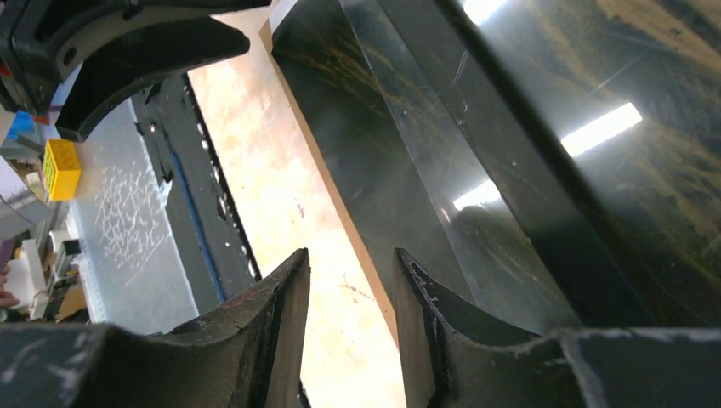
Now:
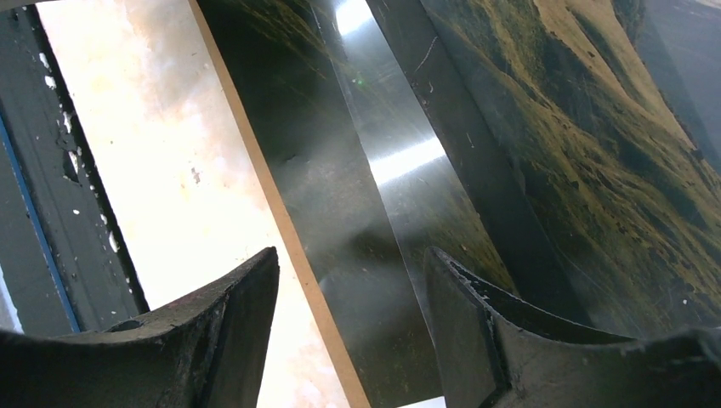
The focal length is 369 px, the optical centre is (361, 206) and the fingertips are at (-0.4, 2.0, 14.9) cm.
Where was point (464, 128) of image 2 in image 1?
[504, 145]
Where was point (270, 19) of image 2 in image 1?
[331, 68]
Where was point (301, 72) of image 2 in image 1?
[362, 112]
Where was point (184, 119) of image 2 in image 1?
[288, 162]
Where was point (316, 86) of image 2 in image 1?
[375, 123]
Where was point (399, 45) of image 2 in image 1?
[431, 67]
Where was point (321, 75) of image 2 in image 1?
[377, 111]
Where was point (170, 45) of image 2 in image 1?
[273, 101]
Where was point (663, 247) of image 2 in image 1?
out of view
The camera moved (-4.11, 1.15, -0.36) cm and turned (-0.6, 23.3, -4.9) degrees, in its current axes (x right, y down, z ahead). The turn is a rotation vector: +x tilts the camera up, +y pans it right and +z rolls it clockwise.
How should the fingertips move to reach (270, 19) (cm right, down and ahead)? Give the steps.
In image 1: (331, 68)
Lens distortion: small
Corrected for the turn = (331, 68) rotated by (0.6, -23.3, 4.9) degrees = (180, 37)
Parallax in x = 180 − 270 = -90 px
Pixels from centre = 180 − 361 = -181 px
Depth = (focal length × move right − pixels from centre × move ahead) / parallax = (369 × (-4.11) − (-181) × (-0.36)) / (-90) = (-1516.59 − 65.16) / (-90) = -1581.75 / (-90) = 17.6 cm
Right of the camera = (x − centre x) × depth / focal length = (270 − 361) × 17.6 / 369 = -4.3 cm
Down from the camera = (y − centre y) × depth / focal length = (19 − 206) × 17.6 / 369 = -8.9 cm
From the fingertips = (right, down, depth) − fingertips = (-4.3, -8.9, 17.6) − (-0.4, 2.0, 14.9) = (-3.9, -10.9, 2.7) cm
Between the fingers? no
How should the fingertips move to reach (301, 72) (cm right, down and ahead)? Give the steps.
In image 1: (362, 112)
Lens distortion: small
Corrected for the turn = (362, 112) rotated by (0.6, -23.3, 4.9) degrees = (213, 93)
Parallax in x = 213 − 301 = -88 px
Pixels from centre = 213 − 361 = -148 px
Depth = (focal length × move right − pixels from centre × move ahead) / parallax = (369 × (-4.11) − (-148) × (-0.36)) / (-88) = (-1516.59 − 53.28) / (-88) = -1569.87 / (-88) = 17.8 cm
Right of the camera = (x − centre x) × depth / focal length = (301 − 361) × 17.8 / 369 = -2.9 cm
Down from the camera = (y − centre y) × depth / focal length = (72 − 206) × 17.8 / 369 = -6.5 cm
From the fingertips = (right, down, depth) − fingertips = (-2.9, -6.5, 17.8) − (-0.4, 2.0, 14.9) = (-2.5, -8.5, 2.9) cm
Between the fingers? no
